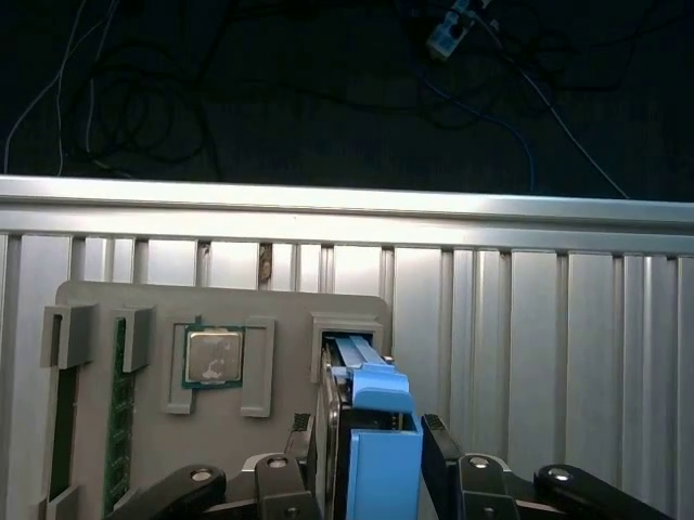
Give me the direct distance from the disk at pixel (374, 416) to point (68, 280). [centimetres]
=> About 23.1 centimetres.
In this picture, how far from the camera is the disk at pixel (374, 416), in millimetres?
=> 132 millimetres.
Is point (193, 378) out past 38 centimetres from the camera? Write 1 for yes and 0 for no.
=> 0
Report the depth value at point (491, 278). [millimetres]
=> Somewhere near 285 millimetres.
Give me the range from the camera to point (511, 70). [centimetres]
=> Depth: 114.2 centimetres.
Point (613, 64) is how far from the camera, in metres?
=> Around 1.155 metres.
